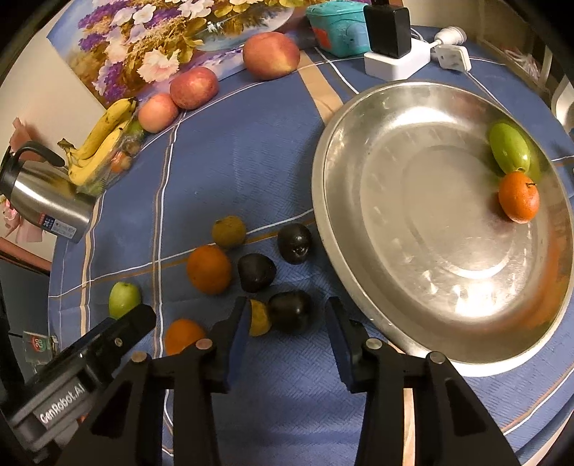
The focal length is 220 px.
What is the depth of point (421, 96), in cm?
13.8
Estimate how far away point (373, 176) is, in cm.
15.3
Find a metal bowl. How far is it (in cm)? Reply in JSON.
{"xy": [421, 243], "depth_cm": 13.0}
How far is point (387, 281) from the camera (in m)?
0.125
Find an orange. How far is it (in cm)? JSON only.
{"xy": [208, 262], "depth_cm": 14.4}
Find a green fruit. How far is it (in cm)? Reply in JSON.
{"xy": [124, 296], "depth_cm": 17.1}
